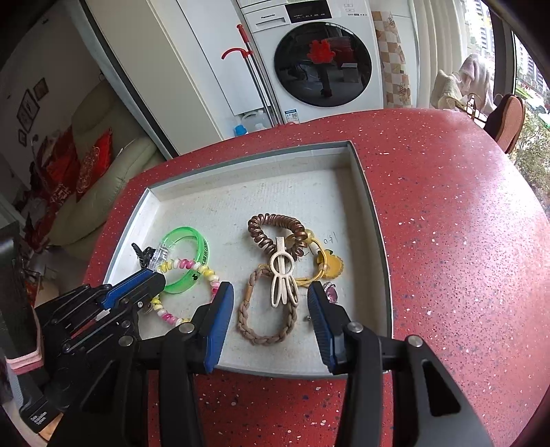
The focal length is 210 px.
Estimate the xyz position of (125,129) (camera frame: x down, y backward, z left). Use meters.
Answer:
(-0.652, -0.965, 0.885)

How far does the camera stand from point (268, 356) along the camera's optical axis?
0.140m

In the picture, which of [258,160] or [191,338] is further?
[258,160]

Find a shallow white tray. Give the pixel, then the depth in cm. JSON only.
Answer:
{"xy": [240, 203], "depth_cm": 23.9}

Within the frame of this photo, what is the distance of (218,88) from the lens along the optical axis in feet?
2.969

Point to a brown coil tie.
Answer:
(275, 224)

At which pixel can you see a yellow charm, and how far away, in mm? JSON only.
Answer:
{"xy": [331, 265], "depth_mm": 157}

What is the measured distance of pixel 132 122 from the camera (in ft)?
3.091

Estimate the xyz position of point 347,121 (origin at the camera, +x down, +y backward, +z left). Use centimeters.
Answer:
(-17.9, -28.2, -12.2)

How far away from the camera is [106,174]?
2.461 ft

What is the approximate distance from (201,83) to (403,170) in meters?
0.910

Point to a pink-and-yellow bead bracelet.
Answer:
(185, 266)

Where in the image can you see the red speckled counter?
[464, 241]

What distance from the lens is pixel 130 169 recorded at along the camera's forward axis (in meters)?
0.746

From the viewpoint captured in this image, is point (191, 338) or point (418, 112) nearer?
point (191, 338)

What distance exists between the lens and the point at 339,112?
99.2 centimetres

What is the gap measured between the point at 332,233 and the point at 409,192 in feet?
0.327

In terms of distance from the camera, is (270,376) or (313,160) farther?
(313,160)

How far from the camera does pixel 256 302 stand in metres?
0.167

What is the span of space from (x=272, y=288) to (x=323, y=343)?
0.252 ft

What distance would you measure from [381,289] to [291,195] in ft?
0.452

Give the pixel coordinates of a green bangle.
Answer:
(185,234)

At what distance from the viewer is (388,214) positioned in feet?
0.579
